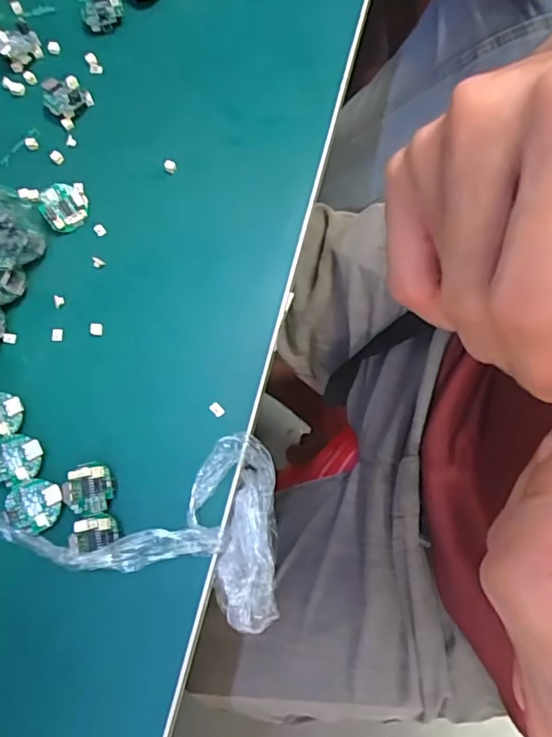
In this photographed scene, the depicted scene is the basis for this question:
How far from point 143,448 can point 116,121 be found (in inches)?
7.34

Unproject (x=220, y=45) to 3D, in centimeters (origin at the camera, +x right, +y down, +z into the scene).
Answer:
(-3.3, -19.1, 32.6)

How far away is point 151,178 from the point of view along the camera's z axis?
0.304 meters

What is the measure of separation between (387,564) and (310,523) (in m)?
0.067

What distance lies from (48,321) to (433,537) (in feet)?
0.910

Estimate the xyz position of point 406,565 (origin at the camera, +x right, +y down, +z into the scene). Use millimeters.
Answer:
(88, 133, 373)

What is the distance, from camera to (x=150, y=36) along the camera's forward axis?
324 mm

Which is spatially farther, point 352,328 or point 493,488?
point 352,328

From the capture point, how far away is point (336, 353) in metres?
0.496

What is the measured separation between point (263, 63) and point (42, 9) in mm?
137

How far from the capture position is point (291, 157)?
11.98 inches

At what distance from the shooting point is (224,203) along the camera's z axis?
301 millimetres

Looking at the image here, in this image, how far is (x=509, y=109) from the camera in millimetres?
129

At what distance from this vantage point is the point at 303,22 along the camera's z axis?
0.328 meters

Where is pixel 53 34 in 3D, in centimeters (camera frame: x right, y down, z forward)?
(-13.1, -19.6, 32.4)

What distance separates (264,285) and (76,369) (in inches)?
4.14

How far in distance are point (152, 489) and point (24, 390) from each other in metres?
0.081

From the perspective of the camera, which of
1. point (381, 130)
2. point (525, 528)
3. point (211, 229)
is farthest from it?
point (381, 130)

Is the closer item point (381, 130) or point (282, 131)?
point (282, 131)

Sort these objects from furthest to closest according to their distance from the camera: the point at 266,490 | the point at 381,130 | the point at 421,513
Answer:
the point at 381,130
the point at 421,513
the point at 266,490

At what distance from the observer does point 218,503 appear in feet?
0.851

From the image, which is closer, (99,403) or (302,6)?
(99,403)

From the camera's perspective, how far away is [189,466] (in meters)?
0.266
